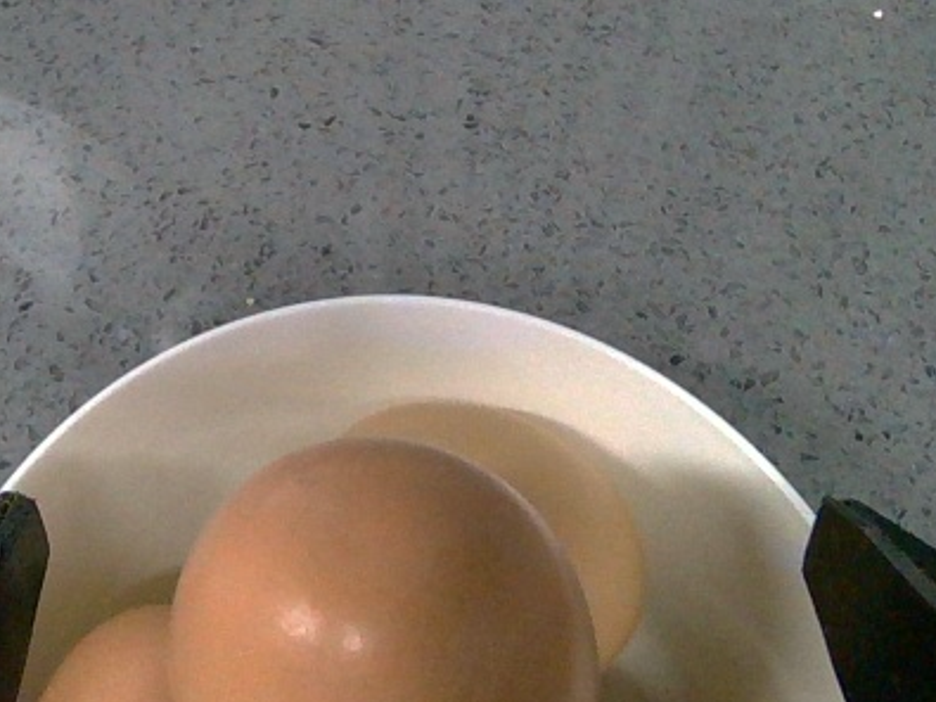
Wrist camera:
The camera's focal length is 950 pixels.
> If air were blown at the white bowl near (268, 385) from the outside inward toward the photo's middle, which way would the white bowl near (268, 385) be pushed, left or right?
right
> If this photo were flipped top-to-bottom, on which side of centre would the white bowl near (268, 385) be: left or right?
left
